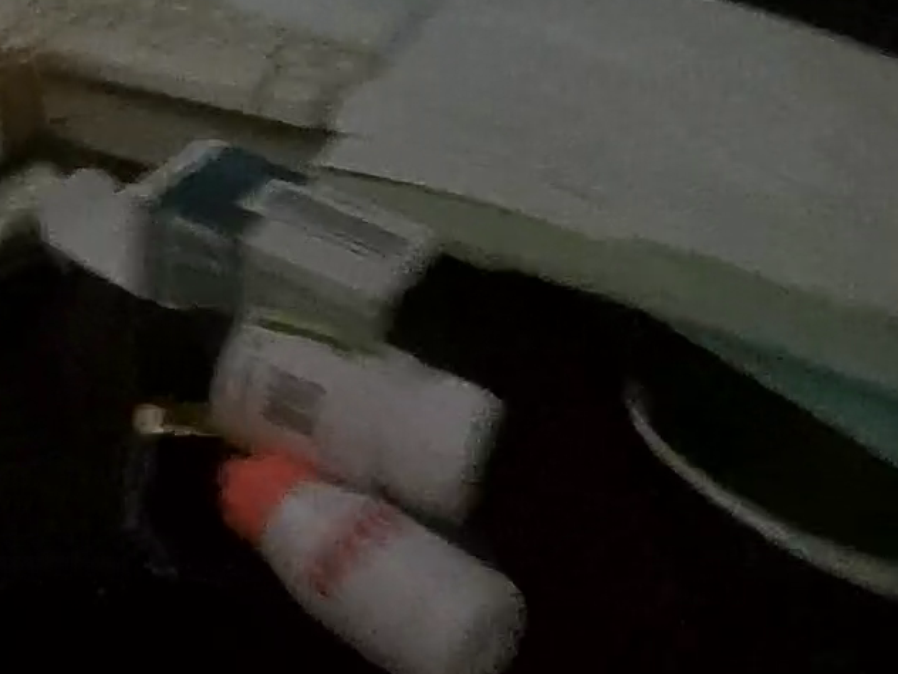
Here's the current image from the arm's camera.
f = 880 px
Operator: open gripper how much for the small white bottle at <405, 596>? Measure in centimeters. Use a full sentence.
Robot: From the image, the width of the small white bottle at <405, 596> is estimated at 2.5 cm.
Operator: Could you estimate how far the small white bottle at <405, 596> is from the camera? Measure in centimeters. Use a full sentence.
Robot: The depth of the small white bottle at <405, 596> is 15.0 cm.
